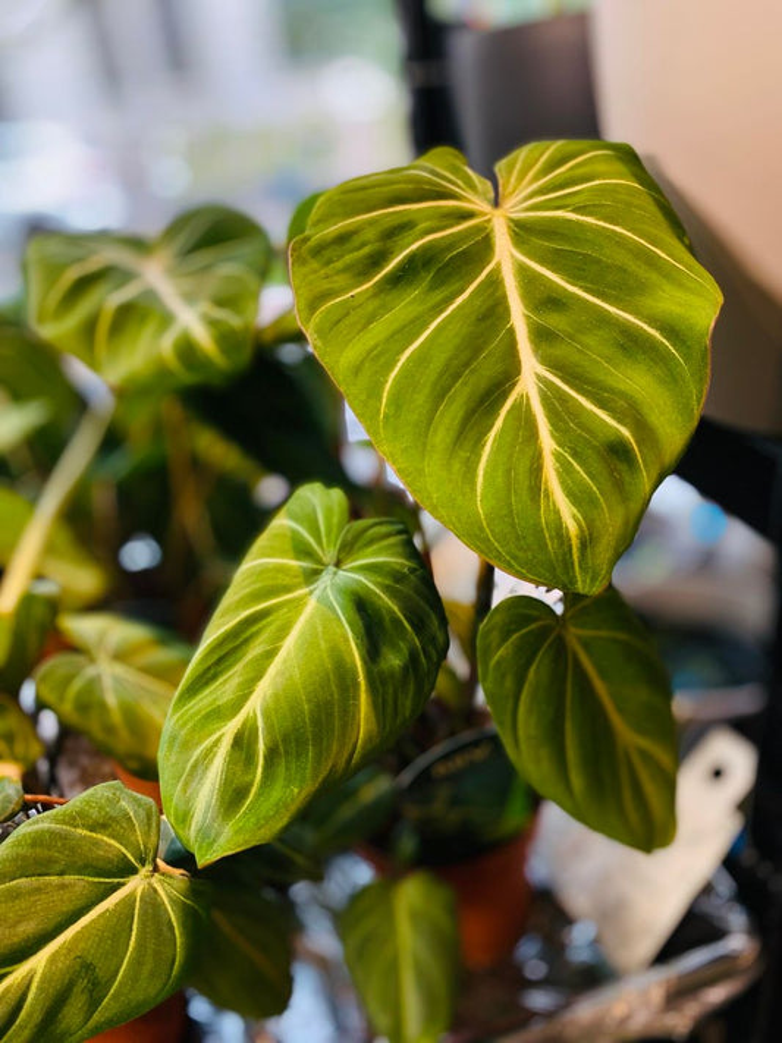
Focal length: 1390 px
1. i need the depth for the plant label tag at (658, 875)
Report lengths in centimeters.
63.8
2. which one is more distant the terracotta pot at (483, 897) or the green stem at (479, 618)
terracotta pot
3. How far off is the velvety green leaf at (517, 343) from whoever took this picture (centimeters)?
43.5
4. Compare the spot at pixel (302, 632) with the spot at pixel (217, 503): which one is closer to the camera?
spot at pixel (302, 632)
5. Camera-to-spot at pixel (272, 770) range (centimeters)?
43.9
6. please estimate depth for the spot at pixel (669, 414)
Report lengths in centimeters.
42.5
